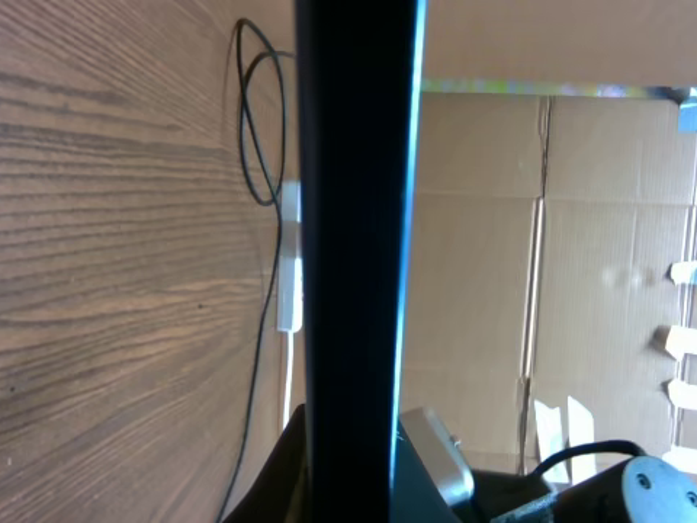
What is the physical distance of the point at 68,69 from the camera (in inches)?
9.26

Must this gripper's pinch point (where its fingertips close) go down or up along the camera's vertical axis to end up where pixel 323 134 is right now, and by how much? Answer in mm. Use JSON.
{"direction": "up", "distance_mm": 46}

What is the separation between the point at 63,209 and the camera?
0.779 ft

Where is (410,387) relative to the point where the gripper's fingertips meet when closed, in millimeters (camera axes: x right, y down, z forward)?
(136, 242, 938)

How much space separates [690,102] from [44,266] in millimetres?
1125

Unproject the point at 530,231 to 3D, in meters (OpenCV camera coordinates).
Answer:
(0.381, -0.062, 0.980)

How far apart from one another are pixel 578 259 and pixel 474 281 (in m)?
0.217

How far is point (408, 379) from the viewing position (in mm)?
1033

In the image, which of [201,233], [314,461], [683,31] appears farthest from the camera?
[683,31]

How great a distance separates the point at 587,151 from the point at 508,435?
0.618 meters

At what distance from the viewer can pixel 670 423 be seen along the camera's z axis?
958 millimetres

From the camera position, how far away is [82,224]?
9.89 inches

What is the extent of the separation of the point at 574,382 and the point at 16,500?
100.2 cm

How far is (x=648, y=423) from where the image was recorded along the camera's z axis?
0.965m

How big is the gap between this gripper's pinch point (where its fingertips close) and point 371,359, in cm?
4.5

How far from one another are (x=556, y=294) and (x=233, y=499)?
2.483ft

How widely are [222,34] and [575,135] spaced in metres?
0.794

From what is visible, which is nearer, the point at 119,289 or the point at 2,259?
the point at 2,259

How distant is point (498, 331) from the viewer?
100.2 cm

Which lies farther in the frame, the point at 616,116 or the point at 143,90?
the point at 616,116

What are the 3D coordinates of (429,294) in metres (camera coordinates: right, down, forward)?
(0.174, 0.070, 1.018)

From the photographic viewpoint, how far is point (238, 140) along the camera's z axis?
0.466 metres

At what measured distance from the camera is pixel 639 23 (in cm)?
67.7

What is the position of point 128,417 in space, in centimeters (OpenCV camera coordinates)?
(-14.2, 10.1, 30.5)

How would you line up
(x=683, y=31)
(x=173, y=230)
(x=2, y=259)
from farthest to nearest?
(x=683, y=31)
(x=173, y=230)
(x=2, y=259)

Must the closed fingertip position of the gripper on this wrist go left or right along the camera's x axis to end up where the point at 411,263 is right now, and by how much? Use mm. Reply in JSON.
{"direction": "right", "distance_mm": 136}
